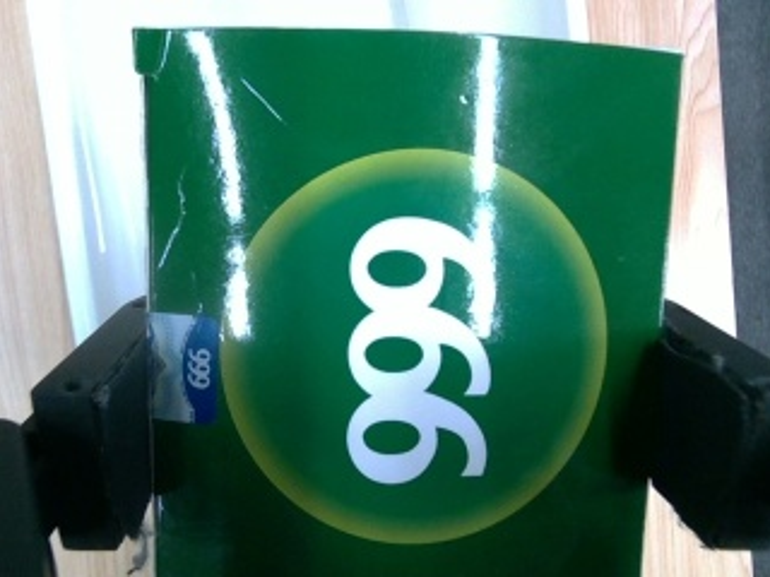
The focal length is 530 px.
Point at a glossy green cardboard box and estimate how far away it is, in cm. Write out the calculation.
Position in the image: (410, 179)
Opposite edges: (151, 301), (661, 304)
Size in the image = √((661 − 151)² + (304 − 301)²) = 510 px
Physical size ≈ 6.6 cm
Depth = focal length × physical size ÷ size in the image = 530 × 6.6 ÷ 510 = 6.9 cm
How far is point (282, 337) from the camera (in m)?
0.07
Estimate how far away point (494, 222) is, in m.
0.06
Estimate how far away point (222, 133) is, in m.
0.06
